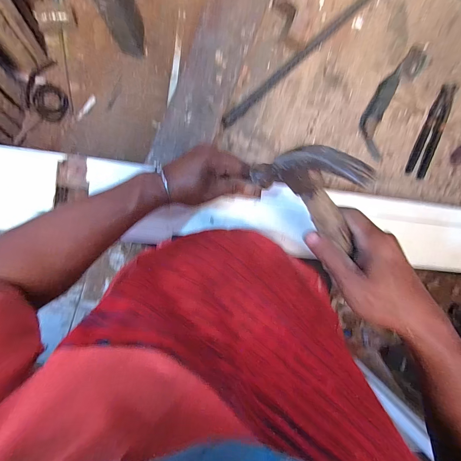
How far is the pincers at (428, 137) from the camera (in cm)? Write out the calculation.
Edges: (455, 83), (415, 177)
Real span ≈ 23.3 cm
Span in pixels = √((455 - 415)² + (177 - 83)²) = 102 px
Focal length ≈ 270 px
Distance from the camera = focal length · real span / span in pixels = 270 · 23.3 / 102 = 61.7 cm
